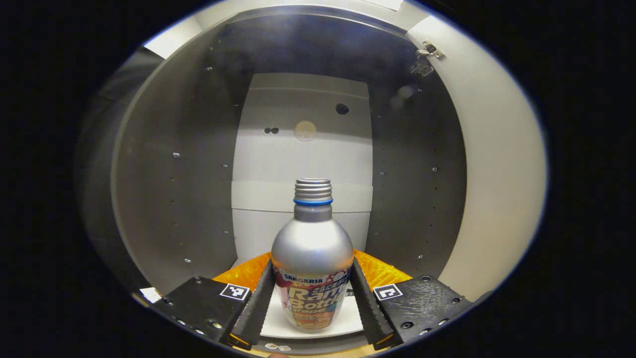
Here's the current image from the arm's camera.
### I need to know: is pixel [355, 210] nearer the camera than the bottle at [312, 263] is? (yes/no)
no

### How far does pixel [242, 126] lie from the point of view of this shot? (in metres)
The depth is 0.332 m.

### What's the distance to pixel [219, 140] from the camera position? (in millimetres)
Roughly 253 mm from the viewpoint.

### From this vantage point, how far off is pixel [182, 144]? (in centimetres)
Looks like 14.7 cm.

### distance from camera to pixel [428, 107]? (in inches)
It's roughly 7.1 in from the lens.

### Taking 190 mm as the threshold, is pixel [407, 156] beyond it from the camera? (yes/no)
yes

